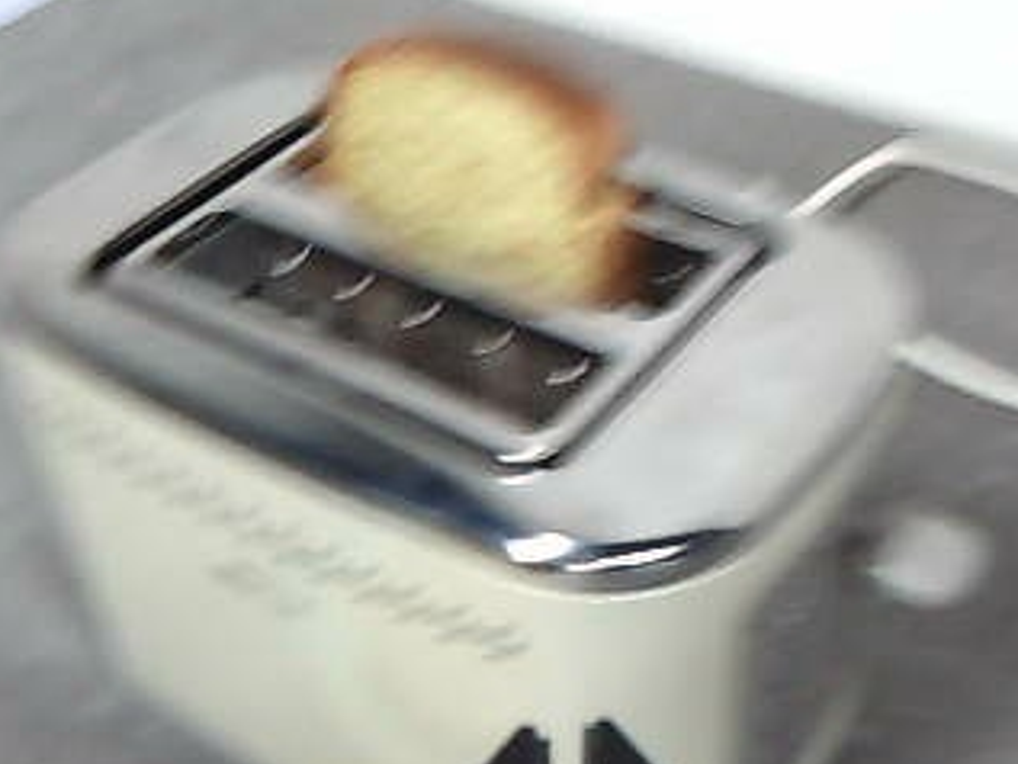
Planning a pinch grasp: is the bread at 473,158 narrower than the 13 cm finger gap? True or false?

true

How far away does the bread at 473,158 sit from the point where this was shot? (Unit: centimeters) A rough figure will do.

From where the picture was taken, the bread at 473,158 is about 40 cm away.

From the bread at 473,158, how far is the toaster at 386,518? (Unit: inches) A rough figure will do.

The estimated distance from the toaster at 386,518 to the bread at 473,158 is 5 in.

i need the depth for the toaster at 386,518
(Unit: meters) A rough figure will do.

Seen from the camera, the toaster at 386,518 lies at a depth of 0.34 m.

